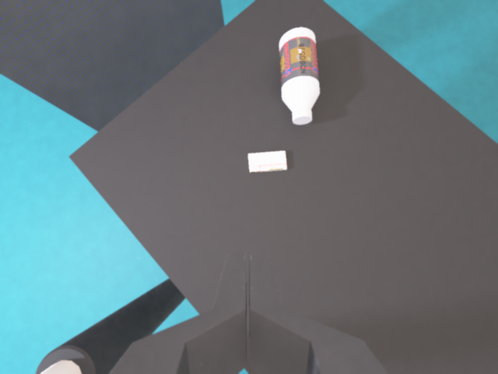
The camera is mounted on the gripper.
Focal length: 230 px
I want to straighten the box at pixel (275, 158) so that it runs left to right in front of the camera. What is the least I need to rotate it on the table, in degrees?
4
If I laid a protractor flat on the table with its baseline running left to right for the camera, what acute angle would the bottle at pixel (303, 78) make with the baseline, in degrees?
89
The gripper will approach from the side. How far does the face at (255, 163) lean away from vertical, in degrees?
90
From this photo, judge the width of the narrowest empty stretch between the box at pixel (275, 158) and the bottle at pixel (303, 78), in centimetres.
4.7
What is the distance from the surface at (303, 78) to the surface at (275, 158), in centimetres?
12.8
